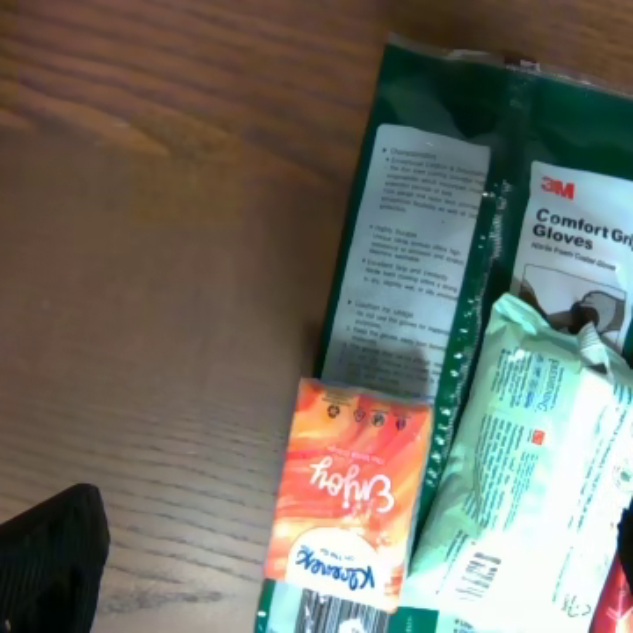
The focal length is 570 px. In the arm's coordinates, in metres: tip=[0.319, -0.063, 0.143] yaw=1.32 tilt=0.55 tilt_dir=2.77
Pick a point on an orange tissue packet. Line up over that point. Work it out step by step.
Orange tissue packet: pixel (357, 454)
Where the gripper would land: (334, 439)
Gap right in the image ≈ 0.009 m
Gap up in the image ≈ -0.005 m
Image right, in the arm's axes = (cos(yaw), sin(yaw)) = (cos(1.32), sin(1.32)) = (0.248, 0.969)
Image up, in the arm's axes = (-sin(yaw), cos(yaw)) = (-0.969, 0.248)
Move = gap right × image right + gap up × image up = 0.009 × (0.248, 0.969) + (-0.005) × (-0.969, 0.248) = (0.007, 0.007) m
New position = tip + move = (0.319, -0.063) + (0.007, 0.007) = (0.326, -0.056) m
Distance to move = √(0.007² + 0.007²) = 0.010 m
Lined up before moving (within 0.02 m)? 0.010 < 0.02, so yes
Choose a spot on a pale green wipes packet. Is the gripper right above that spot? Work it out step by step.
Pale green wipes packet: pixel (563, 412)
Where the gripper would land: (334, 439)
Gap right in the image ≈ 0.086 m
Gap up in the image ≈ 0.010 m
Image right, in the arm's axes = (cos(yaw), sin(yaw)) = (cos(1.32), sin(1.32)) = (0.248, 0.969)
Image up, in the arm's axes = (-sin(yaw), cos(yaw)) = (-0.969, 0.248)
Move = gap right × image right + gap up × image up = 0.086 × (0.248, 0.969) + 0.010 × (-0.969, 0.248) = (0.012, 0.086) m
New position = tip + move = (0.319, -0.063) + (0.012, 0.086) = (0.331, 0.023) m
Distance to move = √(0.012² + 0.086²) = 0.087 m
Lined up (within 0.02 m)? 0.087 ≥ 0.02, so no
